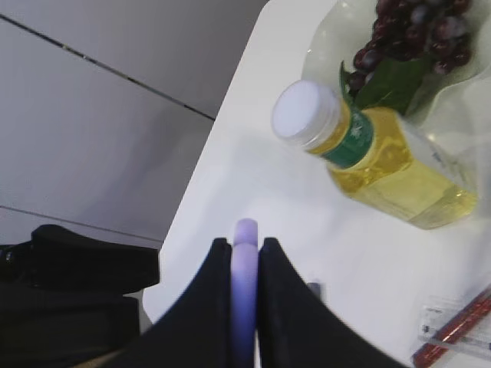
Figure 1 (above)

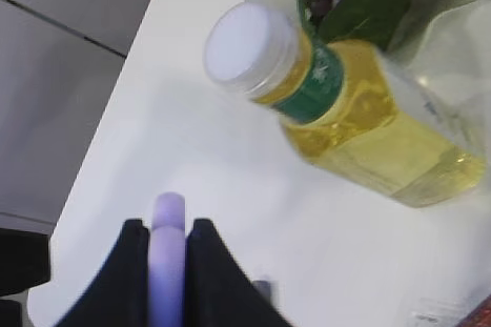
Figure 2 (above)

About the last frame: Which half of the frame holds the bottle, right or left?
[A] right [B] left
A

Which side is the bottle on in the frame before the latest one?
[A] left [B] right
B

